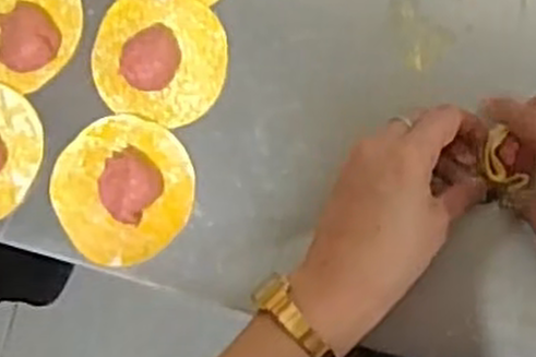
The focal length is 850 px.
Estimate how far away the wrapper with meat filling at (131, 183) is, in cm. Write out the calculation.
Opposite edges: (123, 115), (123, 269)
True size ≈ 9.1 cm
Size in the image = 269 - 115 = 154 px
Distance from the camera = focal length · true size / size in the image = 850 · 9.1 / 154 = 50.2 cm
